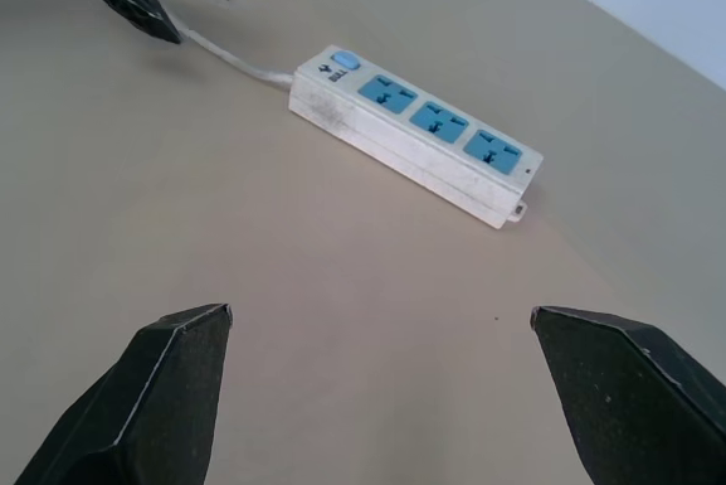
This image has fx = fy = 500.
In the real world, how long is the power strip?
16.8 cm.

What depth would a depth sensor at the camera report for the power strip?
31.5 cm.

